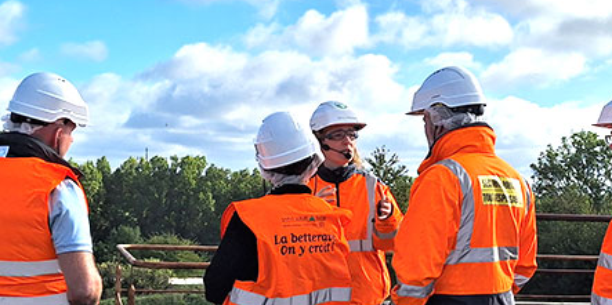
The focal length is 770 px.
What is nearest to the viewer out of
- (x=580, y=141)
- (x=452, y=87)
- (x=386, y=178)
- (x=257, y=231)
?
(x=257, y=231)

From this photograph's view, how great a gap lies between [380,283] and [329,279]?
0.77 m

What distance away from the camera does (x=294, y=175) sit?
316 centimetres

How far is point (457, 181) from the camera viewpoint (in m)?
3.17

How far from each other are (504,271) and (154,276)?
1006 inches

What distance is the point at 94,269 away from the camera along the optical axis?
2.99 metres

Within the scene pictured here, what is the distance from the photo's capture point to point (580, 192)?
199 feet

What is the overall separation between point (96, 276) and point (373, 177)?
5.04ft

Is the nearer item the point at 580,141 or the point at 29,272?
the point at 29,272

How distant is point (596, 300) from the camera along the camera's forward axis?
3.50 meters

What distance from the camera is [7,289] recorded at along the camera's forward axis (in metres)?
2.95

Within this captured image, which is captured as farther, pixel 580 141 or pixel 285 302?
pixel 580 141

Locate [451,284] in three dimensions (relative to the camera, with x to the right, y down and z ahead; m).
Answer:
(0.61, 0.56, 3.20)

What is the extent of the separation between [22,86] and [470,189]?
1896 millimetres

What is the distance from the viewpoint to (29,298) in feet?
9.65

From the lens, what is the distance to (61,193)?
9.67ft

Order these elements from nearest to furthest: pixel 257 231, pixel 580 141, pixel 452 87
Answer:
1. pixel 257 231
2. pixel 452 87
3. pixel 580 141

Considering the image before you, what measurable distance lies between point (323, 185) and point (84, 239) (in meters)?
1.36

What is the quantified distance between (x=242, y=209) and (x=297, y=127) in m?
0.43

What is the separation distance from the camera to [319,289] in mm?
3062

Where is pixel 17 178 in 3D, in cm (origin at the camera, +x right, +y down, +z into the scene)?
(-110, 10, 292)

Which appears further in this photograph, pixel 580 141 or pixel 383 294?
pixel 580 141

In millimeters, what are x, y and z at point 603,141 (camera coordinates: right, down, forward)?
(24952, -894, 64872)
